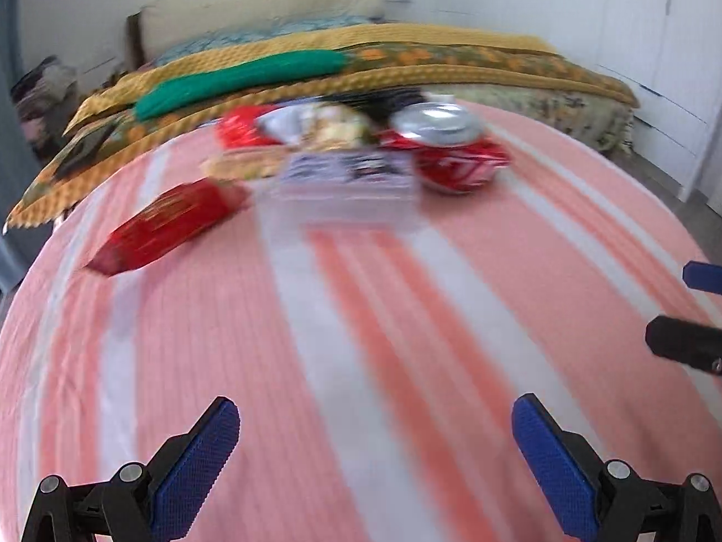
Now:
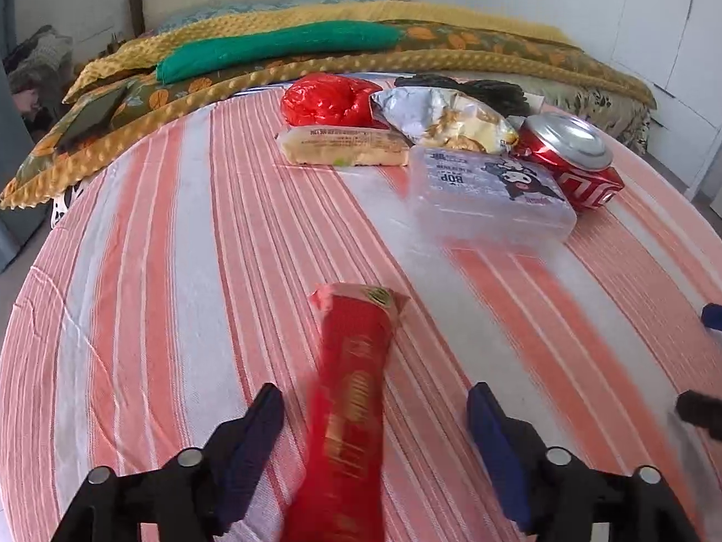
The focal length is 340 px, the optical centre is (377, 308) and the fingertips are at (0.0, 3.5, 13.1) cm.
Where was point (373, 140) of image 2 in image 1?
[276, 154]
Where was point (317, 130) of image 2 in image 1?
[231, 151]
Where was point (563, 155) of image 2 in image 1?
[420, 138]
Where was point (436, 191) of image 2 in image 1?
[283, 184]
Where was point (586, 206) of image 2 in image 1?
[466, 184]
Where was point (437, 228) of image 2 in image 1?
[296, 216]
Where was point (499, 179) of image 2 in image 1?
[349, 168]
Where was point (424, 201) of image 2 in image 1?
[277, 194]
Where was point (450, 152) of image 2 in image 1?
[319, 154]
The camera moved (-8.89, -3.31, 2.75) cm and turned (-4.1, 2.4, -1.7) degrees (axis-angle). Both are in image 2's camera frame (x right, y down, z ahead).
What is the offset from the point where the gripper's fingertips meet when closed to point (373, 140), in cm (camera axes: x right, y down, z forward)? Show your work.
Match in image 1: (276, 154)
Lens distortion: too large to triangulate
Estimated depth: about 20.9 cm
Right of the camera: about -0.2 cm
Down from the camera: about -11.3 cm
From the fingertips = (right, down, depth) - fingertips = (-0.2, -11.3, 20.9) - (0.0, 3.5, 13.1) = (-0.2, -14.8, 7.8) cm
Between the fingers? no
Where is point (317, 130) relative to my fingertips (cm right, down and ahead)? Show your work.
Match in image 1: (231, 151)
Lens distortion: too large to triangulate
Estimated depth: about 20.3 cm
Right of the camera: about -4.0 cm
Down from the camera: about -11.9 cm
From the fingertips = (right, down, depth) - fingertips = (-4.0, -11.9, 20.3) - (0.0, 3.5, 13.1) = (-4.0, -15.4, 7.2) cm
Between the fingers? no
